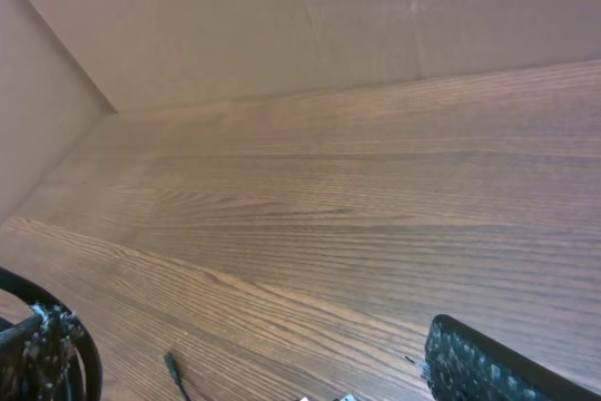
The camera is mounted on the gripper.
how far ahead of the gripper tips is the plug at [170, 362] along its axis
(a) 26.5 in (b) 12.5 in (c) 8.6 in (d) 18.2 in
c

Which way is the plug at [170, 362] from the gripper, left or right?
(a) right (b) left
b

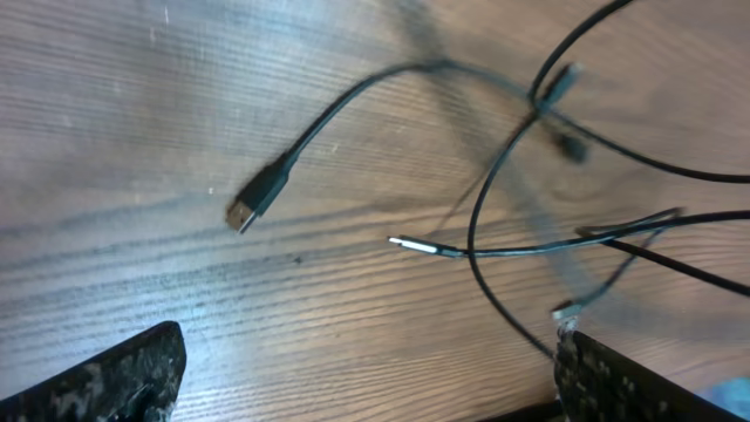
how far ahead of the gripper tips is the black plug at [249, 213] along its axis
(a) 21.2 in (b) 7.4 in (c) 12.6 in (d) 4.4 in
d

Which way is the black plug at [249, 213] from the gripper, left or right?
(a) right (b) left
b

